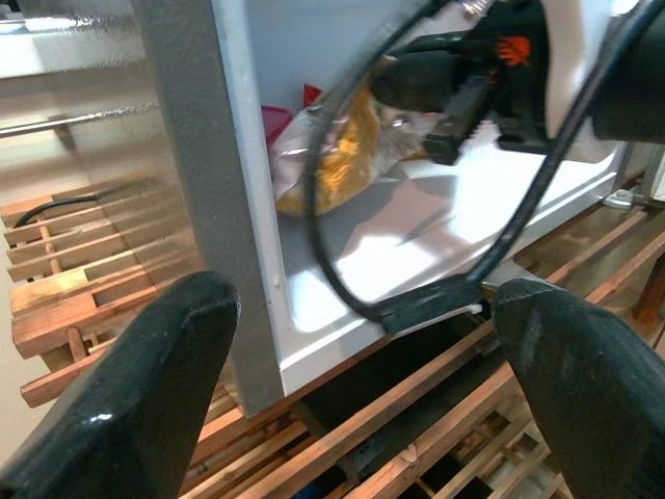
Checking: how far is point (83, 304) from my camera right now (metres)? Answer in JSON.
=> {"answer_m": 0.303}
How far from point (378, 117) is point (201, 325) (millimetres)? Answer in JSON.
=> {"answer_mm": 215}
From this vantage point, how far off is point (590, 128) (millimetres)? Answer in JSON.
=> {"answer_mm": 144}
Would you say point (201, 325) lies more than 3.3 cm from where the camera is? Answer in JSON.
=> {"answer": true}
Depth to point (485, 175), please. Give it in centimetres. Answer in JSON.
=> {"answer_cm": 37.0}
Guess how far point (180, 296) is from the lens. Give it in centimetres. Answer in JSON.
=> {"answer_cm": 7.9}
